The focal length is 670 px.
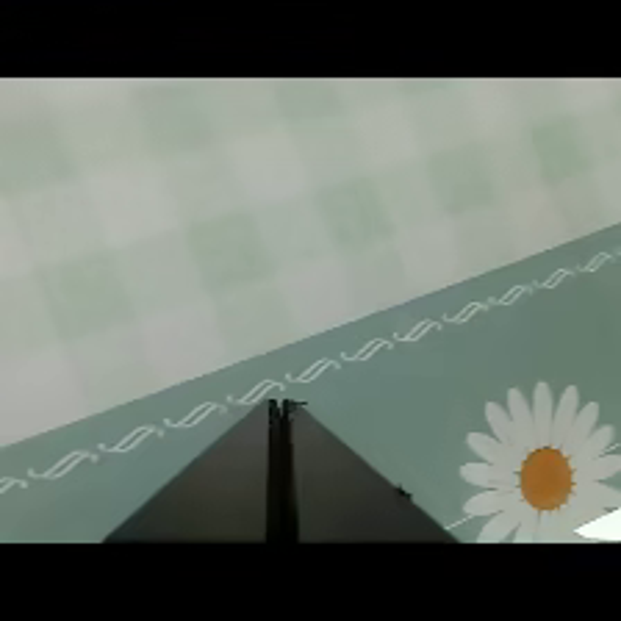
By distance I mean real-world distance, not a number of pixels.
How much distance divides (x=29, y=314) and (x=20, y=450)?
66mm

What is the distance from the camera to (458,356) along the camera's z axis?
401 millimetres

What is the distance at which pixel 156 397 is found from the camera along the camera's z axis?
34.3 cm

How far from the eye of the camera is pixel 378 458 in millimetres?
379

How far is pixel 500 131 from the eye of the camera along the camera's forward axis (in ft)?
1.394

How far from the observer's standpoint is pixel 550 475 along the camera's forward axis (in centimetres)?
41.3

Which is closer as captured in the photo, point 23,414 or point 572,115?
point 23,414

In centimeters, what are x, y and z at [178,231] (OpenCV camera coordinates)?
(-5.9, -4.8, 35.4)

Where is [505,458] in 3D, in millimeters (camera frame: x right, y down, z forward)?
(131, 84, 404)

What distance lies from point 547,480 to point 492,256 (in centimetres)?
14.3

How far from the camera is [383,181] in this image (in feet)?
1.298

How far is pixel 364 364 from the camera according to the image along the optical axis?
0.381 metres

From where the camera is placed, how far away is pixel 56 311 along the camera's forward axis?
0.331m

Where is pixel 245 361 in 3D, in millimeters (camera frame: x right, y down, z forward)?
(-24, 22, 359)

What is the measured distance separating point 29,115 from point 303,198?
0.150 m

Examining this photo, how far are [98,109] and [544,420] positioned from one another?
31.8 cm

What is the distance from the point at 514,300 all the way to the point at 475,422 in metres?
0.081

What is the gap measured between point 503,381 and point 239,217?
0.189m

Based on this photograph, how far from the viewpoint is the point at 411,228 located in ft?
1.307
